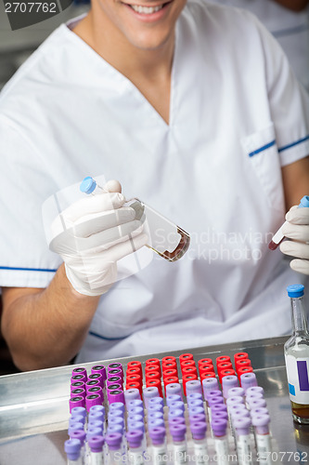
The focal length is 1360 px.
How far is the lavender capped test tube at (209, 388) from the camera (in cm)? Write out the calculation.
Opposite edges: (206, 378), (206, 399)
Actual span ≈ 2.0 cm
Apparent span = 399 − 378 = 21 px
Depth = focal length × actual span ÷ apparent span = 1360 × 2.0 ÷ 21 = 129.5 cm
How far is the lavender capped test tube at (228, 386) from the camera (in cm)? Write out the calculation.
Opposite edges: (226, 376), (226, 399)
Actual span ≈ 2.2 cm
Apparent span = 399 − 376 = 23 px
Depth = focal length × actual span ÷ apparent span = 1360 × 2.2 ÷ 23 = 130.1 cm
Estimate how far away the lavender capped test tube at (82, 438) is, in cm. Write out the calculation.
Opposite edges: (84, 430), (82, 464)
Actual span ≈ 3.2 cm
Apparent span = √((84 − 82)² + (464 − 430)²) = 34 px
Depth = focal length × actual span ÷ apparent span = 1360 × 3.2 ÷ 34 = 128.0 cm
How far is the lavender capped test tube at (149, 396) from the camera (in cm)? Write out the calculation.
Opposite edges: (146, 387), (146, 408)
Actual span ≈ 2.0 cm
Apparent span = 408 − 387 = 21 px
Depth = focal length × actual span ÷ apparent span = 1360 × 2.0 ÷ 21 = 129.5 cm
